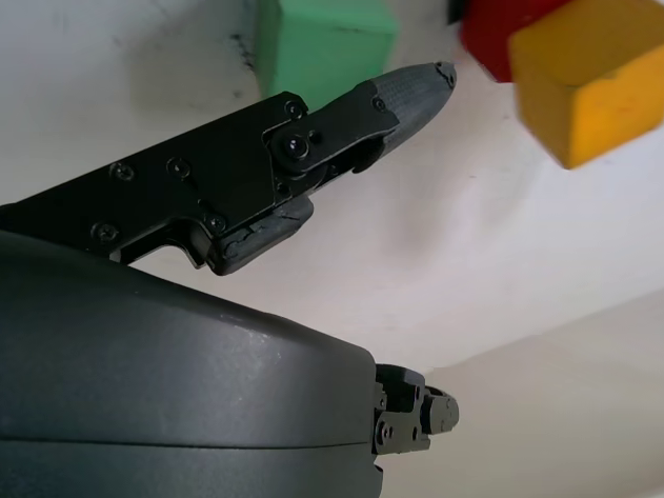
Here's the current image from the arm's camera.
[request] please estimate depth for pixel (543,125)
Give it in centimetres.
[reply] 18.7
[request] What's the camera's distance to pixel (635,326) in centimetres?
[reply] 69.7
[request] Quick one: pixel (602,142) or pixel (307,24), which is farther out from the camera?
[reply] pixel (602,142)
[request] Determine whether pixel (511,198) is positioned farther from the camera than pixel (230,58). Write 1 for yes and 0 for no.
[reply] 1
[request] Give me the depth of pixel (486,444). Give it in centimetres.
[reply] 60.5
